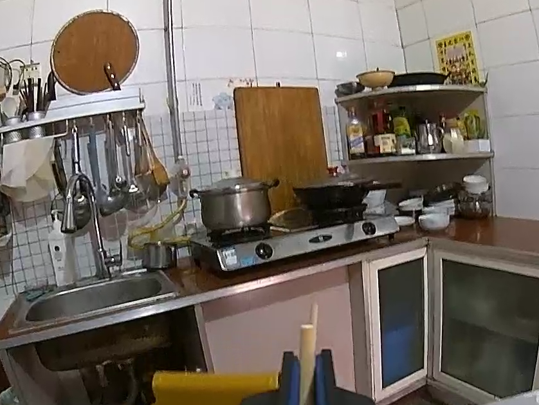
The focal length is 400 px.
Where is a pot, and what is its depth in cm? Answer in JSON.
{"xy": [235, 205], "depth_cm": 129.6}
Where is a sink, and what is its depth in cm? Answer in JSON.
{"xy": [97, 296], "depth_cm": 112.4}
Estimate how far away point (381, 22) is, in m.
1.970
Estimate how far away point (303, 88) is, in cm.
176.7
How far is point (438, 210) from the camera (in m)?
1.763
